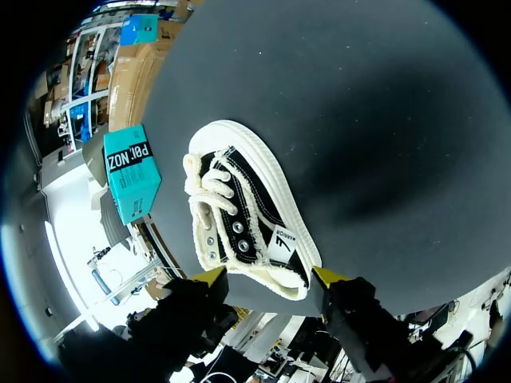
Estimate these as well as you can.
Q: I need the shoe at the shoebox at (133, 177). Do I move it left or right in the picture?
Options: right | left
A: left
Q: Would the robot find the shoe too wide for its fingers, which open to 0.2 m?
Options: Yes | No
A: No
Q: If the robot picked up the shoe and set it down at the shoebox, would the object move farther from the camera or closer to the camera?
Options: farther | closer
A: farther
